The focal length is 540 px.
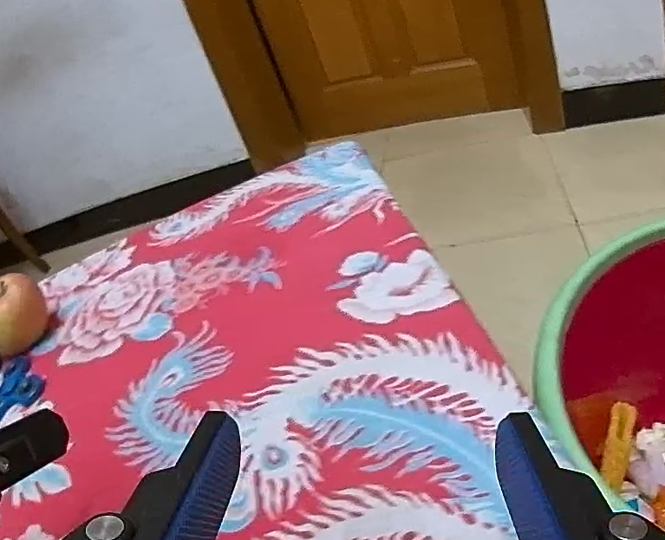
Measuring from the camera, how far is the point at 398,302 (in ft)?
1.011

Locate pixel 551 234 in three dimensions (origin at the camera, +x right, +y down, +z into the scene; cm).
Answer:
(49.6, -8.3, 114.7)

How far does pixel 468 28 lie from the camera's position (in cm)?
153.7

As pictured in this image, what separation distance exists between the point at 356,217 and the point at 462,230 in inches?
36.13

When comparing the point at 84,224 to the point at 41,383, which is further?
the point at 84,224

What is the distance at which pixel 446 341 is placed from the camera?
27.0cm

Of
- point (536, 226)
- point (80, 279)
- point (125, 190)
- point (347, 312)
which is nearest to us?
point (347, 312)

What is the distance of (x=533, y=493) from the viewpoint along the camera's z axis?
8.6cm

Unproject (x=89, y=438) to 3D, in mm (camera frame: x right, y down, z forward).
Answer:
(-157, 106, 307)

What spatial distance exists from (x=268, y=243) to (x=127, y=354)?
13.6cm

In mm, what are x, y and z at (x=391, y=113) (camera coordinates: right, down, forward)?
(198, -538, 1791)

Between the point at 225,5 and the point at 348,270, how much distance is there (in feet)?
4.699

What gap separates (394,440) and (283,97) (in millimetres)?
1717

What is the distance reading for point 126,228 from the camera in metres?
1.944

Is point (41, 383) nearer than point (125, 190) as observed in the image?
Yes

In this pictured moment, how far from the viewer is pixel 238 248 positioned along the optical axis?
42.2 centimetres

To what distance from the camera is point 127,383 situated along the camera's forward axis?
33.7cm

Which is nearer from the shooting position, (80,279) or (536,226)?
(80,279)

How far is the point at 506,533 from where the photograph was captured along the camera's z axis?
0.181 metres

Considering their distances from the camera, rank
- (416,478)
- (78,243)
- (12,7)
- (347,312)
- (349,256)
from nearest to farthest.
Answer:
(416,478)
(347,312)
(349,256)
(12,7)
(78,243)

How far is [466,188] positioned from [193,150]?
0.897m

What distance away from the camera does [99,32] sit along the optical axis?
4.777ft

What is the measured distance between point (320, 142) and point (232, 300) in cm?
161.6
